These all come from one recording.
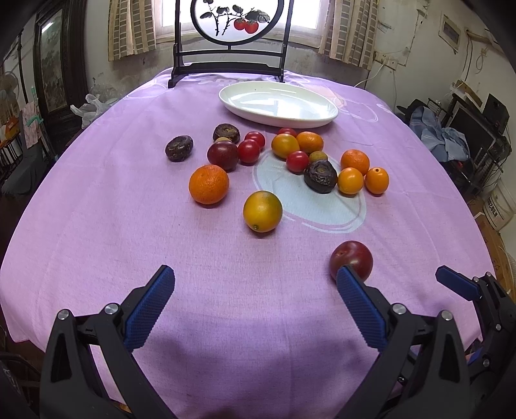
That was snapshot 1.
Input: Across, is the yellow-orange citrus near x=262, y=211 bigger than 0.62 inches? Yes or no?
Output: yes
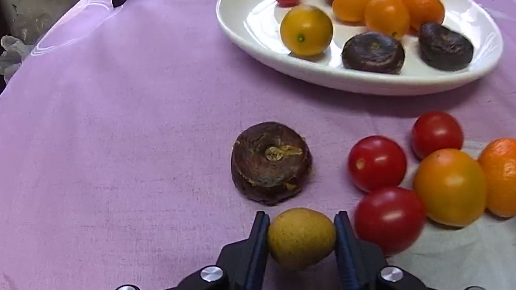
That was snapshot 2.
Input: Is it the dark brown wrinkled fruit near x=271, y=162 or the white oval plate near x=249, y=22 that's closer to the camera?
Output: dark brown wrinkled fruit
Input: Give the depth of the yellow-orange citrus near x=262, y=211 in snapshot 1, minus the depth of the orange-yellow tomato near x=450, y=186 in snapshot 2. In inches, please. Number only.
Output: 2.4
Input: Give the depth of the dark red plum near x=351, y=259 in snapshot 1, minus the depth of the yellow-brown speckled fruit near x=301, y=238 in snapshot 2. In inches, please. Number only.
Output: 1.8
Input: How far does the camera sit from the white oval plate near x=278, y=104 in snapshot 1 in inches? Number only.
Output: 15.9
